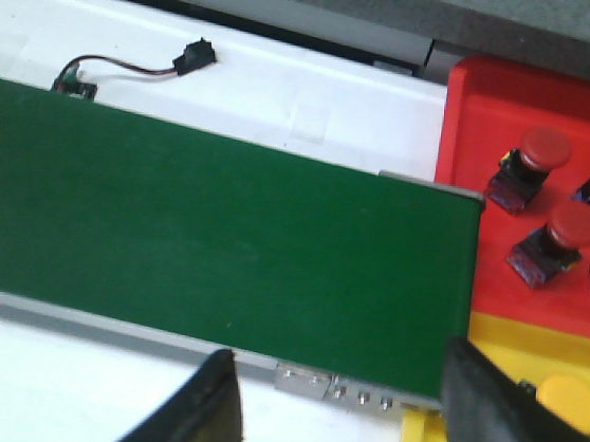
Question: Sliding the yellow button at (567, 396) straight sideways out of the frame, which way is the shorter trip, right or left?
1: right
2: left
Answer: 1

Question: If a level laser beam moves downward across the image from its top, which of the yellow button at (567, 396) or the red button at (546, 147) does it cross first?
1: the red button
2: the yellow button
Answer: 1

